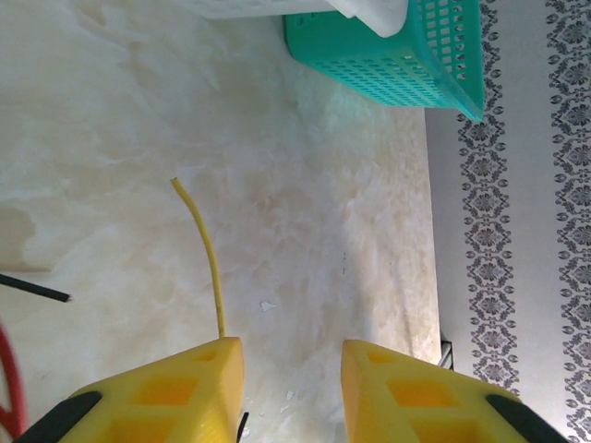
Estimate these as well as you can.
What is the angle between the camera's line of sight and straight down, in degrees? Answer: 55
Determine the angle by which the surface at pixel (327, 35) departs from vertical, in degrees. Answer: 17
